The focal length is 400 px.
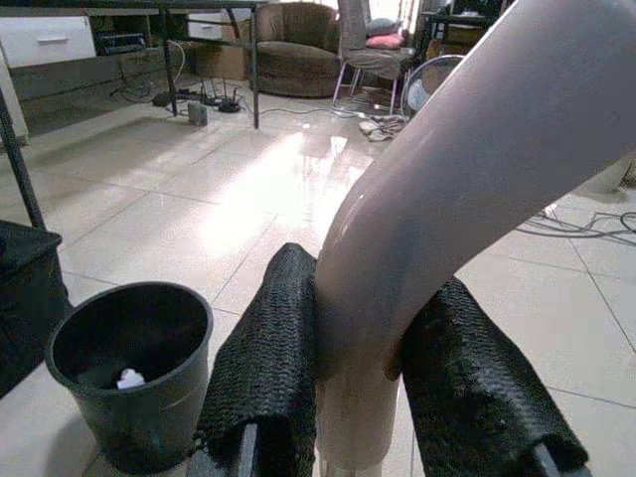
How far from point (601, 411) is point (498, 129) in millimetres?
1018

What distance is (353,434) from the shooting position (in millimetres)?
95

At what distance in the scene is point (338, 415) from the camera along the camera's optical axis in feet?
0.297

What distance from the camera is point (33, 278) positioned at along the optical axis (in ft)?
2.587

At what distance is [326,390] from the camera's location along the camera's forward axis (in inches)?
3.35

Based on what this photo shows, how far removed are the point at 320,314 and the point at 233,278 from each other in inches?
41.60

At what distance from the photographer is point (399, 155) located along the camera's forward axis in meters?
0.064

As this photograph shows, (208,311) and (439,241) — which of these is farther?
(208,311)

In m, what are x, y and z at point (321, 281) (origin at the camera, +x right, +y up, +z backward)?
(0.001, -0.008, -0.073)

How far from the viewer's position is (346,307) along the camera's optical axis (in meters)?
0.069

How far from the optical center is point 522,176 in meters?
0.059

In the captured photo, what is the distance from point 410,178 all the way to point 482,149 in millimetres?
11

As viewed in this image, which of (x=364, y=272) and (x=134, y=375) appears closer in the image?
(x=364, y=272)

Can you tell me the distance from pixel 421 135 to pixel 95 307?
742 mm

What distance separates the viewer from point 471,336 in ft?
0.201

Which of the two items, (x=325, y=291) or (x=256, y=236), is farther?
(x=256, y=236)

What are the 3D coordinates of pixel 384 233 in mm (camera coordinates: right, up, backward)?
(11, 0, -62)

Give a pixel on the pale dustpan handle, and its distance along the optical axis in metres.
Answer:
[468, 169], 0.059 metres
